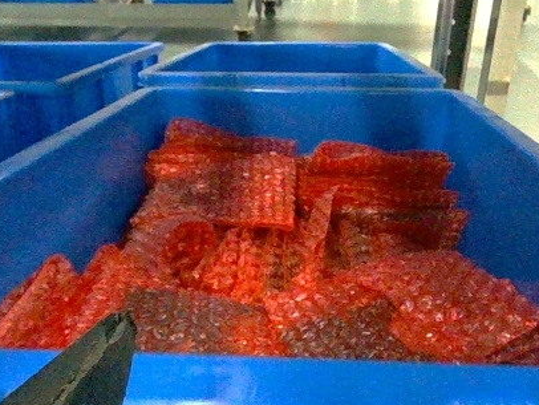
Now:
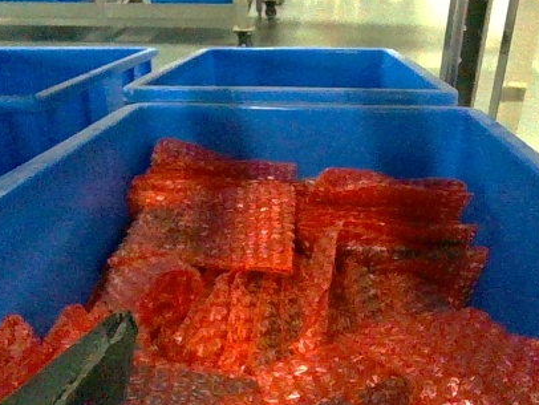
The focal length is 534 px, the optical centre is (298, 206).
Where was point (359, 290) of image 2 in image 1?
[352, 245]
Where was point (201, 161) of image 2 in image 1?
[210, 138]
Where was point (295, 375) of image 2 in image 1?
[296, 300]
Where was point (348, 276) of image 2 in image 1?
[342, 235]
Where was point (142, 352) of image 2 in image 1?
[166, 282]
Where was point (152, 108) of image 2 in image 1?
[164, 91]
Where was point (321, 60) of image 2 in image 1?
[319, 53]
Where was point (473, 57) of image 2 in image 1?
[461, 49]
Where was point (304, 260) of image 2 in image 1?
[303, 222]
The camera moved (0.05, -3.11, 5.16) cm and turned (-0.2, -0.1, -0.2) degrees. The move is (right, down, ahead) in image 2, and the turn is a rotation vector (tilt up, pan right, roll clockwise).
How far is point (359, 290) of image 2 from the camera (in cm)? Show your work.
Match in image 1: (352, 245)
Lens distortion: small
Without the rotation = (352, 245) rotated by (0.2, 0.1, 0.2) degrees = (353, 243)
Shift in y = 243 − 290 = -47 px
Pixels from centre = 243 − 206 = 37 px
Depth = (focal length × move down − pixels from centre × move ahead) ÷ shift = (534 × (-3.11) − 37 × 5.16) ÷ (-47) = (-1660.74 − 190.92) ÷ (-47) = -1851.66 ÷ (-47) = 39.4 cm
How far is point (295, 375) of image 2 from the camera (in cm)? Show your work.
Match in image 1: (296, 300)
Lens distortion: small
Without the rotation = (296, 300) rotated by (0.2, 0.1, 0.2) degrees = (297, 298)
Shift in y = 298 − 375 = -77 px
Pixels from centre = 298 − 206 = 92 px
Depth = (focal length × move down − pixels from centre × move ahead) ÷ shift = (534 × (-3.11) − 92 × 5.16) ÷ (-77) = (-1660.74 − 474.72) ÷ (-77) = -2135.46 ÷ (-77) = 27.7 cm
